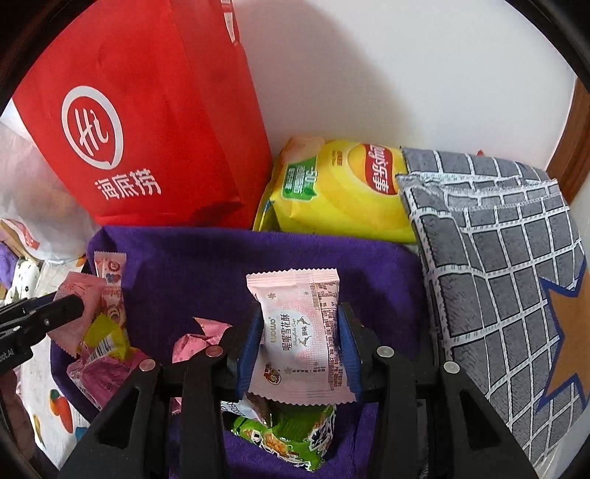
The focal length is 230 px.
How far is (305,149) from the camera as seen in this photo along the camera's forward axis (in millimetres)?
203

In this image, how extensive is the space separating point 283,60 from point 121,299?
11.08 inches

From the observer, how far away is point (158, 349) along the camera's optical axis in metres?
0.158

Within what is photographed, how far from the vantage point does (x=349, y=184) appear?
0.183 m

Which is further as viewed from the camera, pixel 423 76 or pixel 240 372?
pixel 423 76

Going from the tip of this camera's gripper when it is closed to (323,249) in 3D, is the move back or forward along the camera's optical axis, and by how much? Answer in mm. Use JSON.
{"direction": "forward", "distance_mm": 37}

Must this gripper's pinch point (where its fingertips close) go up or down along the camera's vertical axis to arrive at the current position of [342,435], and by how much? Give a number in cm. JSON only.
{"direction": "down", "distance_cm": 8.5}

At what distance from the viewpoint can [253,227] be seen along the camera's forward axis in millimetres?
191

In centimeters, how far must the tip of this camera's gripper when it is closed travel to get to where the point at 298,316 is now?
2.2

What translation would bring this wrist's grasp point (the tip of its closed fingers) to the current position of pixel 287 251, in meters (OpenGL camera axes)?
(-0.011, 0.036, -0.043)

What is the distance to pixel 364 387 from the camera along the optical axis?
6.4cm

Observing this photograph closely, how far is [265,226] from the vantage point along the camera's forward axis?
188 millimetres

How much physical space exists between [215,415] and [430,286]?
0.130 metres

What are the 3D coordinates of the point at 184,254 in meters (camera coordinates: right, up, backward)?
(-0.109, -0.003, -0.196)

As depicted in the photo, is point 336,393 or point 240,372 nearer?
point 240,372

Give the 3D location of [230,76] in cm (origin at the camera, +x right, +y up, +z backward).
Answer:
(-4.8, 12.1, -11.8)

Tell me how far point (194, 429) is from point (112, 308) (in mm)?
191

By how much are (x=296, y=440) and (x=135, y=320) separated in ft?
0.614

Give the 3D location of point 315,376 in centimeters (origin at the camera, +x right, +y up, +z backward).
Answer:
(0.7, -5.9, -9.5)

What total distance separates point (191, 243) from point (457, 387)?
8.22 inches

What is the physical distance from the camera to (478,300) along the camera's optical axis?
11.0cm

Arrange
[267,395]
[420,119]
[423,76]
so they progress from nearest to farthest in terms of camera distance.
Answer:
1. [267,395]
2. [423,76]
3. [420,119]

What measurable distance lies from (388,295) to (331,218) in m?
0.074

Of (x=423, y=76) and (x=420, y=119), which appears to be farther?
(x=420, y=119)

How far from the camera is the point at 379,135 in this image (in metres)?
0.224

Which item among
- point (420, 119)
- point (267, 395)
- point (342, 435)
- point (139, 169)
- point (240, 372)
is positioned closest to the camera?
point (240, 372)

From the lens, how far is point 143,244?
199mm
